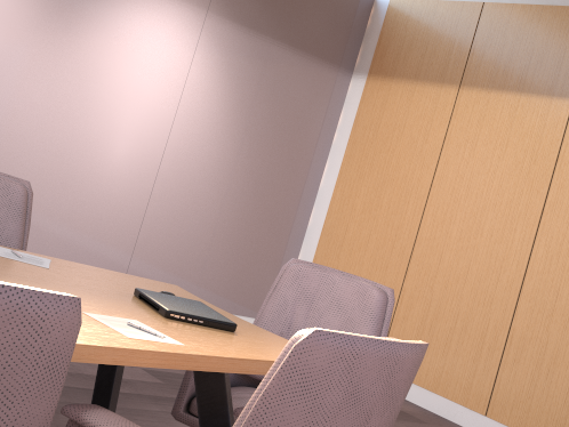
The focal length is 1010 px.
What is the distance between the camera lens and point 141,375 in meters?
5.79

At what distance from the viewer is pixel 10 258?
3268 millimetres

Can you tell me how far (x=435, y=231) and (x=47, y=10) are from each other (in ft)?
10.4

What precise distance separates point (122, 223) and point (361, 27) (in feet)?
8.77

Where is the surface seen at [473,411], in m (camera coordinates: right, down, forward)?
(1.29, 1.35, 6.94)

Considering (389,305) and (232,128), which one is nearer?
(389,305)

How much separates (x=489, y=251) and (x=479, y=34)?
5.63 feet

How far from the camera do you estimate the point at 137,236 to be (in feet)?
25.4

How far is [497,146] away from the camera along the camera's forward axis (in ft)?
23.8

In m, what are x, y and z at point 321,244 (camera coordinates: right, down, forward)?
(0.31, 0.26, 8.49)

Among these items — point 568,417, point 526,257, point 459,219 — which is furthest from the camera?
point 459,219

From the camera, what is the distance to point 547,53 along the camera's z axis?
7060 mm

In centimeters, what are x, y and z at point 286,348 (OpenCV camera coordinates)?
(1, 27, 207)

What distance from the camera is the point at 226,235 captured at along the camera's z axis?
8.20m

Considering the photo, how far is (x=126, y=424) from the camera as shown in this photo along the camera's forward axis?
221cm

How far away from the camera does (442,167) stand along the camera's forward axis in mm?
7617

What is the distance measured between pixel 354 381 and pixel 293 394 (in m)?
0.14

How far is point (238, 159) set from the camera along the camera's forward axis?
813 cm

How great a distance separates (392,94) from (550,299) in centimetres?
238

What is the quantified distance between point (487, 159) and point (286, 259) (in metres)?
2.12

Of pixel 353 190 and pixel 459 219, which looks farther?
pixel 353 190

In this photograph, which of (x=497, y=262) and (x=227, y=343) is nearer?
(x=227, y=343)

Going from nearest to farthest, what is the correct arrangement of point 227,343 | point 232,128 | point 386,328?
point 227,343 → point 386,328 → point 232,128
